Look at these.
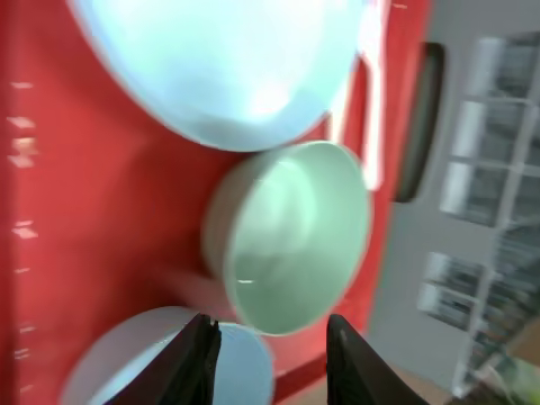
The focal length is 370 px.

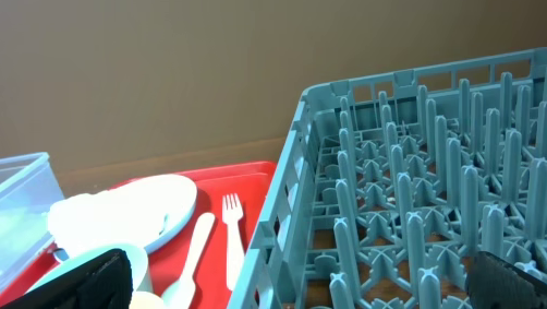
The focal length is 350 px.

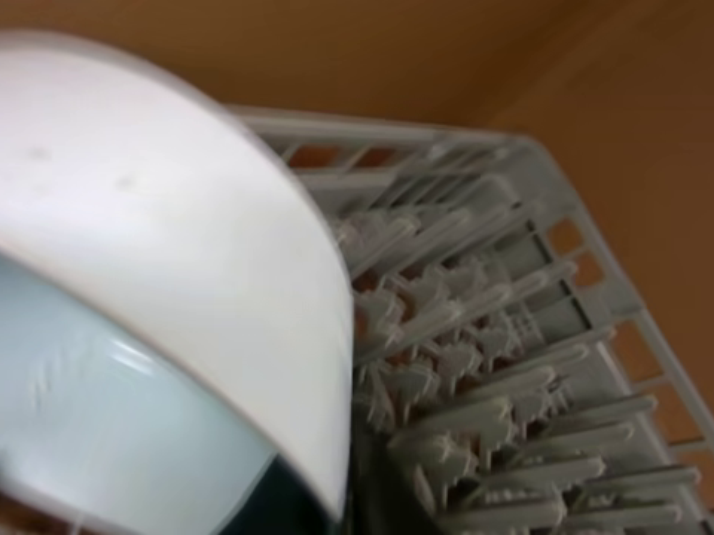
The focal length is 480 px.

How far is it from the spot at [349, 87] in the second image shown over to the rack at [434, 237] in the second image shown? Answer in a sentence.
A string stretched from the spot at [349, 87] in the second image shown to the rack at [434, 237] in the second image shown would measure 0.272 meters.
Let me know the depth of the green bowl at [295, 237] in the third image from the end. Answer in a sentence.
The green bowl at [295, 237] in the third image from the end is at a depth of 0.261 meters.
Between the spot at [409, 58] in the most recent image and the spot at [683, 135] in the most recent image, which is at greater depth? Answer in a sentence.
Of the two, the spot at [409, 58] in the most recent image and the spot at [683, 135] in the most recent image, the farther is the spot at [683, 135] in the most recent image.
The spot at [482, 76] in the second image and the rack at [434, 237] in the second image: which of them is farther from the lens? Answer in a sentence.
Comparing the rack at [434, 237] in the second image and the spot at [482, 76] in the second image, the more distant object is the spot at [482, 76] in the second image.
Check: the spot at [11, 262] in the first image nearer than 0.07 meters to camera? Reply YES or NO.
NO
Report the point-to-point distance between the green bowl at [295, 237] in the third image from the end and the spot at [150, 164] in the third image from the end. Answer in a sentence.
The distance of the green bowl at [295, 237] in the third image from the end from the spot at [150, 164] in the third image from the end is about 0.117 meters.
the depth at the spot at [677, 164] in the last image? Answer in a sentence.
Measured from the camera, the spot at [677, 164] in the last image is 0.405 meters away.
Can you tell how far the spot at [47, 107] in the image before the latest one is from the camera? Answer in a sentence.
Relative to the camera, the spot at [47, 107] in the image before the latest one sits at a depth of 0.689 meters.
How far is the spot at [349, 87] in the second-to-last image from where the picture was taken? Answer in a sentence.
Looking through the camera, the spot at [349, 87] in the second-to-last image is about 0.527 meters away.
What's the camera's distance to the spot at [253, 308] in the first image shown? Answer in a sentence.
The spot at [253, 308] in the first image shown appears at a camera distance of 0.225 meters.
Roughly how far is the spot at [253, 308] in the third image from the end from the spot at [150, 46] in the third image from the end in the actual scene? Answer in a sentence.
The straight-line distance between the spot at [253, 308] in the third image from the end and the spot at [150, 46] in the third image from the end is 0.155 meters.
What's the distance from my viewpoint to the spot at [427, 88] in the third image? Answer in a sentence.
From the look of it, the spot at [427, 88] in the third image is 0.375 meters from the camera.
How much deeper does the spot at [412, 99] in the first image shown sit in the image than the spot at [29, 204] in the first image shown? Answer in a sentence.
Taking the spot at [29, 204] in the first image shown as the reference, the spot at [412, 99] in the first image shown is farther away by 0.165 meters.
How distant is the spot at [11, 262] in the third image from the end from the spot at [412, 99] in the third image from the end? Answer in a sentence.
A straight line from the spot at [412, 99] in the third image from the end to the spot at [11, 262] in the third image from the end would be 0.311 meters long.
